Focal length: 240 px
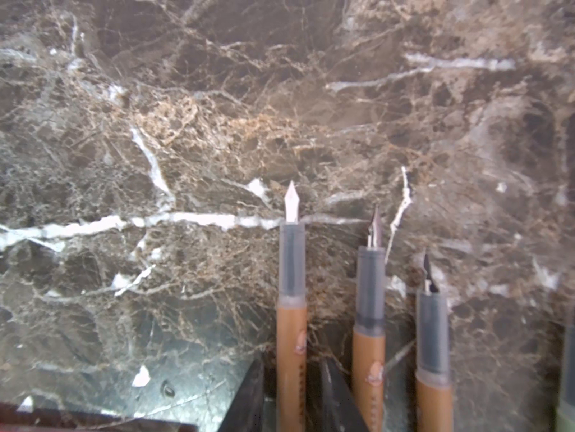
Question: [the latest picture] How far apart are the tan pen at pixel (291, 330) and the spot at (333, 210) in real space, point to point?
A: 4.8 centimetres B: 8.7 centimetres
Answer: A

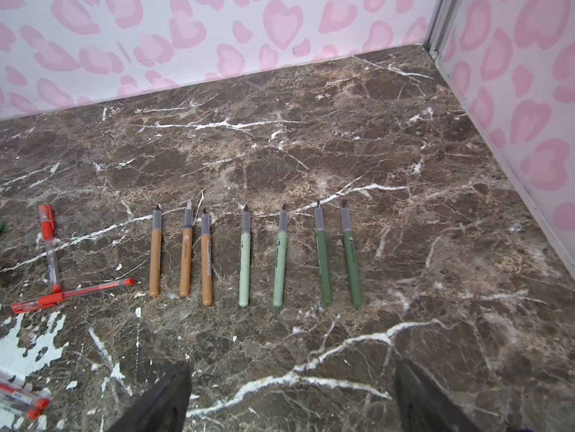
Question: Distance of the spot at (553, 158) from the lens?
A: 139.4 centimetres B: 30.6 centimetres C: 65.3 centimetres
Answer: B

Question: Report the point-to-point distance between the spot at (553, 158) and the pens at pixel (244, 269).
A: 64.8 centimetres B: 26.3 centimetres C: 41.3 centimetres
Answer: C

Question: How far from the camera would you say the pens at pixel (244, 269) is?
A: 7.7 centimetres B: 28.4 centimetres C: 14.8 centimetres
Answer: B

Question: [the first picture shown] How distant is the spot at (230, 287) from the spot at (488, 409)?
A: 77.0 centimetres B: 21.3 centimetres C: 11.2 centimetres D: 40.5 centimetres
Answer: C

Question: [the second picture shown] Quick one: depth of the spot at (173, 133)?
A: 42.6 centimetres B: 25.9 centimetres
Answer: A

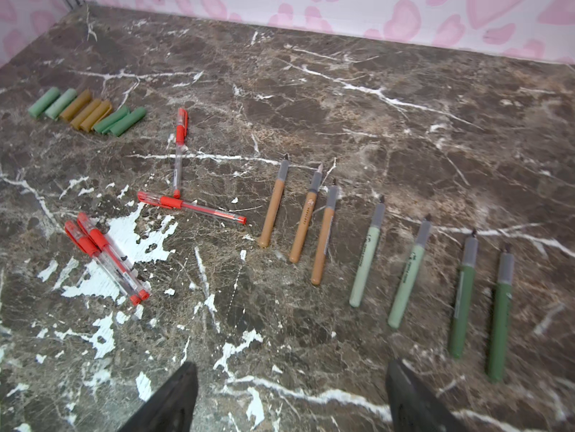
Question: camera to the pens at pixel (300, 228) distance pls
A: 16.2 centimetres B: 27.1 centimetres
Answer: B

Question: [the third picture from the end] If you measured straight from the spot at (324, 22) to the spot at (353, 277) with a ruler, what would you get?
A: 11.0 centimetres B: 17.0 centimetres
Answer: A

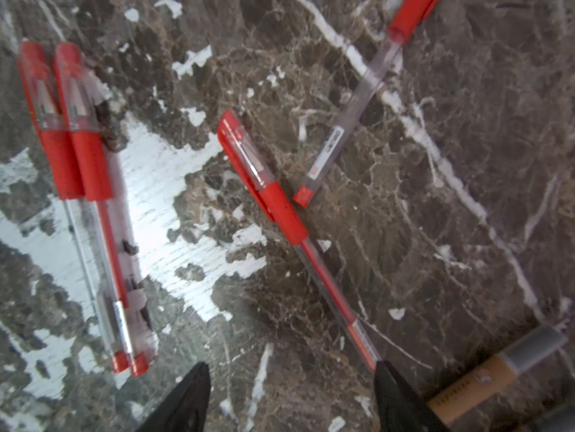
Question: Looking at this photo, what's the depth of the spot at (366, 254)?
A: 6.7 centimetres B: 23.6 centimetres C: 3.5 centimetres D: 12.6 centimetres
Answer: D

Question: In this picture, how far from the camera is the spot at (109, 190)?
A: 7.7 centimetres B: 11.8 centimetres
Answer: B

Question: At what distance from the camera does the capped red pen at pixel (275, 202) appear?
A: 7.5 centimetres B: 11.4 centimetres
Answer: B

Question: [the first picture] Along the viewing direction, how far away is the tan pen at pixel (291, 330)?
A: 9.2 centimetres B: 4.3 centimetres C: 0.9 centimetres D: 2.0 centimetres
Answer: A

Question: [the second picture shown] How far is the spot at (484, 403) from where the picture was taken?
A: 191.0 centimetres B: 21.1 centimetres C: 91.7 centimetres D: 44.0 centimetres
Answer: B

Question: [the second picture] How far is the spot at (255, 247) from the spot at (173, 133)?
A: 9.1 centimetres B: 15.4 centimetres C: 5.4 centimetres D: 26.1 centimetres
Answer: D

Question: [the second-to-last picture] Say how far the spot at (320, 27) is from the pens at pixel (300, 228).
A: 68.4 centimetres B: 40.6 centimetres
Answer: B

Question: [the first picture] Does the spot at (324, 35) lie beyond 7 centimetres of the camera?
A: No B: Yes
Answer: B

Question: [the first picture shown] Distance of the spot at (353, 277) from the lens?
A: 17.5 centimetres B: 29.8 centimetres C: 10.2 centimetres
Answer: C

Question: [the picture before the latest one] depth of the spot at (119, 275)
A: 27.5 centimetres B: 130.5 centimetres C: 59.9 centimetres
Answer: A

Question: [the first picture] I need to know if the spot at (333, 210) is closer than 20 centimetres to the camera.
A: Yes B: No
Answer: A

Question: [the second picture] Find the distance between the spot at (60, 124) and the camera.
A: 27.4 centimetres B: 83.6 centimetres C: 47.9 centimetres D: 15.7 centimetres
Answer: C

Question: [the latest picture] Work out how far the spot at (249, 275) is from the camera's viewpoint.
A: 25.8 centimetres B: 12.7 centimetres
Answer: B

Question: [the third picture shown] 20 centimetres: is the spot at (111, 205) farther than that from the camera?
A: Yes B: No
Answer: A

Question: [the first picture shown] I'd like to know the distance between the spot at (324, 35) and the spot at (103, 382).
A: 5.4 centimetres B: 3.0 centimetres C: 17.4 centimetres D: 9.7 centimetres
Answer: C

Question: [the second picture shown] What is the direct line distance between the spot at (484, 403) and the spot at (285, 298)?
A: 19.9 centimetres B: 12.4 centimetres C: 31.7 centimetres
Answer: A

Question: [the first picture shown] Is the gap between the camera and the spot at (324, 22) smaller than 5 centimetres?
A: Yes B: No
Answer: B

